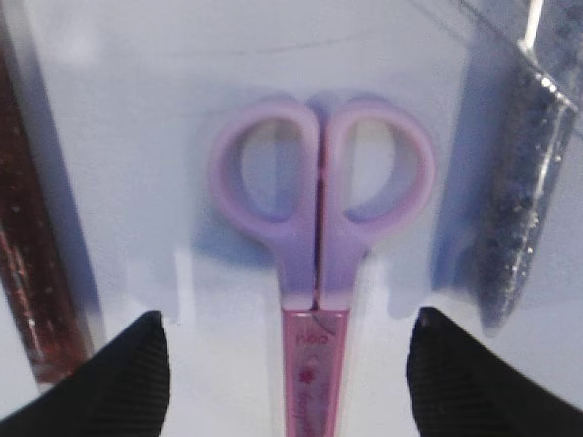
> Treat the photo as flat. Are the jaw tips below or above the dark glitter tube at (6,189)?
below
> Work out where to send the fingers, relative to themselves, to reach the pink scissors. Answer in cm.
right 0.9, up 1.6, forward 1.0
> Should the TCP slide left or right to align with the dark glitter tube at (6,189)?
left
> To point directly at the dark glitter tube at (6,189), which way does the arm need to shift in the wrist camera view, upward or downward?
up
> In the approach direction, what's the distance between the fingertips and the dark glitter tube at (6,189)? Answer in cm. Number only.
0.6
